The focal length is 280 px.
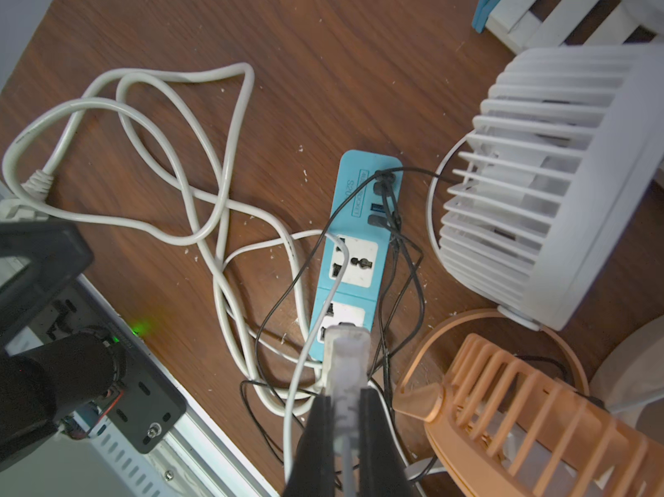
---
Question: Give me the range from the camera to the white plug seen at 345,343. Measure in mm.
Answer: 107 mm

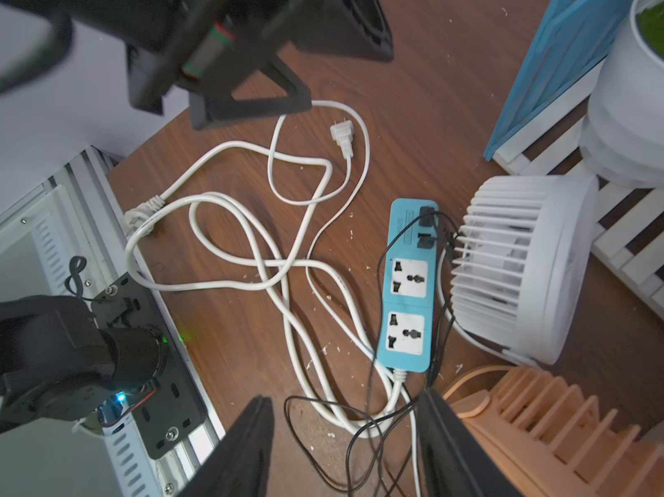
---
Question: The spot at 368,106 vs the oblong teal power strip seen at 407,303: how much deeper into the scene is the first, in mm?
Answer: 89 mm

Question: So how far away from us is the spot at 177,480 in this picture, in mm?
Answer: 294 mm

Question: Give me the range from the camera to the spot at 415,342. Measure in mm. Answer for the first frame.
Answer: 244 mm

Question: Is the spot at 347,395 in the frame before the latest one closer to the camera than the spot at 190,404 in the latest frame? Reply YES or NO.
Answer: YES

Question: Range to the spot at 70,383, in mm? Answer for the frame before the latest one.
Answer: 234 mm

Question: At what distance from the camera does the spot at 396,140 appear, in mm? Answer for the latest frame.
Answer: 337 mm

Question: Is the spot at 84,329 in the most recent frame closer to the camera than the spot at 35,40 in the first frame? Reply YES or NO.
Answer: YES

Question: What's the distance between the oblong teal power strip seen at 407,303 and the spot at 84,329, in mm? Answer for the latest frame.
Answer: 284 mm

